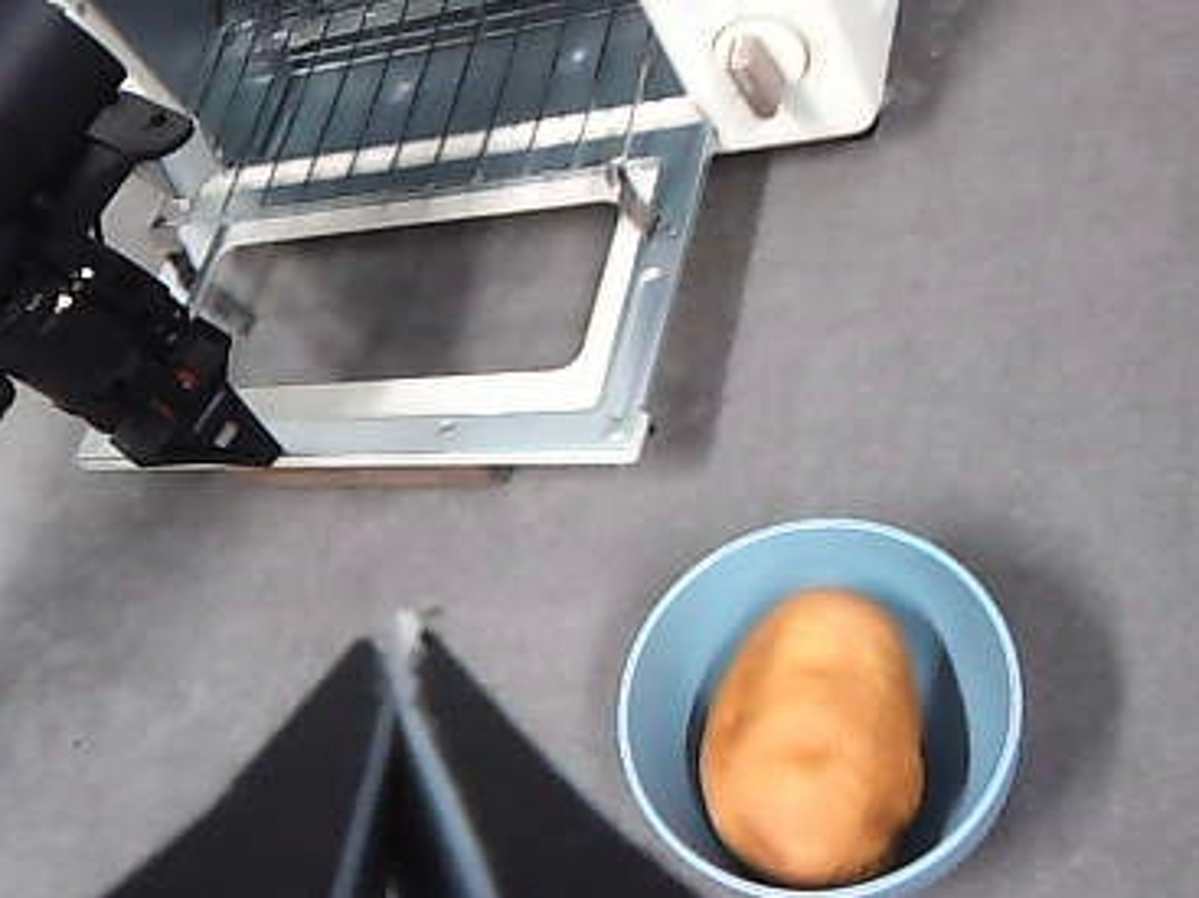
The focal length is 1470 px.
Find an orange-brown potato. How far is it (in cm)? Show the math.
Location: (815, 782)
Edges: (811, 592), (811, 886)
Apparent size = 886 - 592 = 294 px
True size: about 8.7 cm
Distance from the camera = focal length * true size / apparent size = 1470 * 8.7 / 294 = 43.5 cm
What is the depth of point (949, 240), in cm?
57.7
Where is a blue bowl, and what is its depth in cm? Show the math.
Location: (965, 667)
Edges: (619, 711), (1020, 711)
Apparent size = 1020 - 619 = 401 px
True size: about 11.9 cm
Distance from the camera = focal length * true size / apparent size = 1470 * 11.9 / 401 = 43.6 cm
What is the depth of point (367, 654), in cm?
12.4
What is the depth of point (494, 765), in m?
0.103
